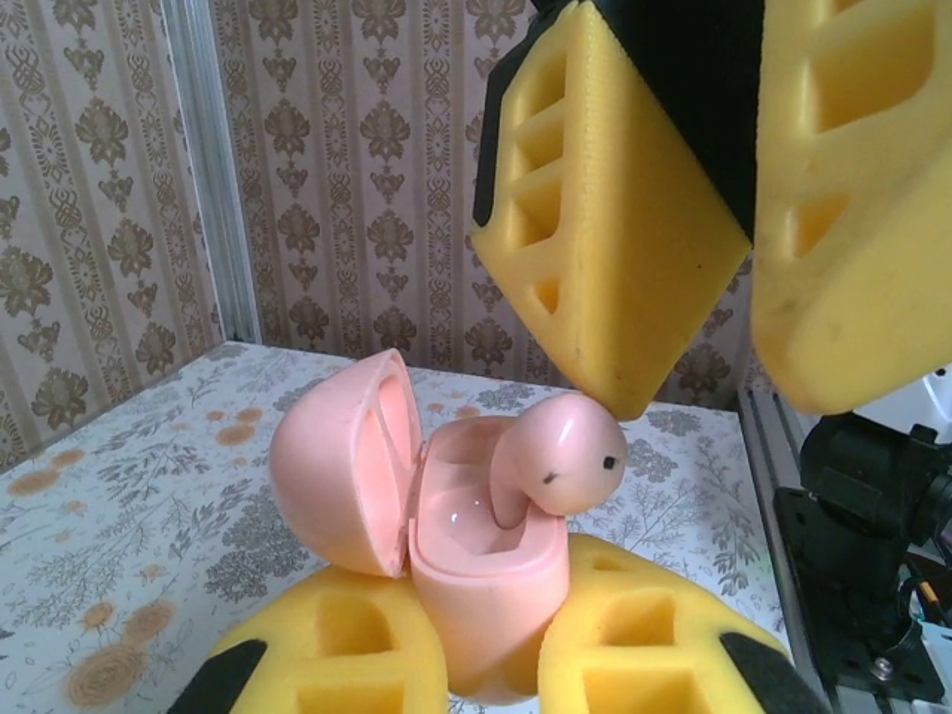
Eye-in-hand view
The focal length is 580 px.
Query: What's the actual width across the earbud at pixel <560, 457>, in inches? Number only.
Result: 0.7
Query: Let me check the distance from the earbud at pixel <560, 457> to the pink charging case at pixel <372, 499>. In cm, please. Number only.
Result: 2.4
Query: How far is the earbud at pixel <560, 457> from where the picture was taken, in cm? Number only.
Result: 7.5
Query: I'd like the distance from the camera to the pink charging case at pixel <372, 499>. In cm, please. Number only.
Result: 6.8
